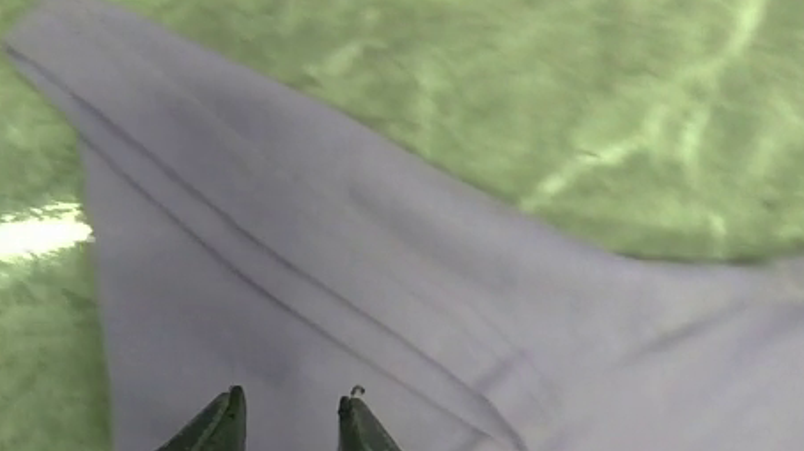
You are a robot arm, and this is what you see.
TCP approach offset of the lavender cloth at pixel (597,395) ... 5.2 cm.
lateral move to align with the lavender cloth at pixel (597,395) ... Right: 10.0 cm.
